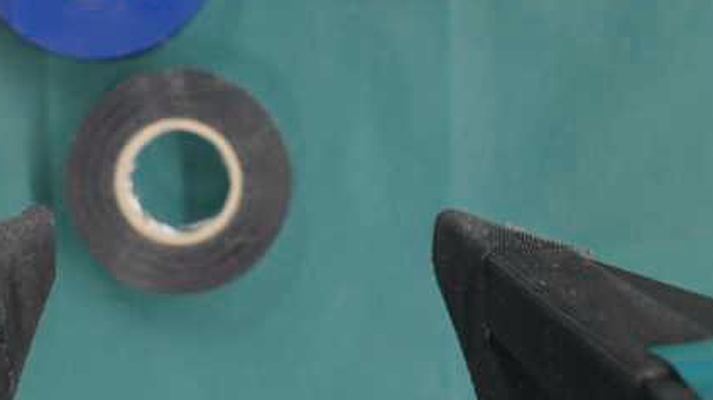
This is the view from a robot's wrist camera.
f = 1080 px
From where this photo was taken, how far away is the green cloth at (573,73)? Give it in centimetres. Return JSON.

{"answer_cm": 33.6}

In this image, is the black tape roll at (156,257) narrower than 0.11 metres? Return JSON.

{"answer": true}

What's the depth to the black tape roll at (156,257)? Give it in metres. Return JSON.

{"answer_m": 0.316}

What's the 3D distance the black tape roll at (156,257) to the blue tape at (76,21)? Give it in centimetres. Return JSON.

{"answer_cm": 7.3}

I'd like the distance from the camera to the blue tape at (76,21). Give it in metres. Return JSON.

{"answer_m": 0.314}

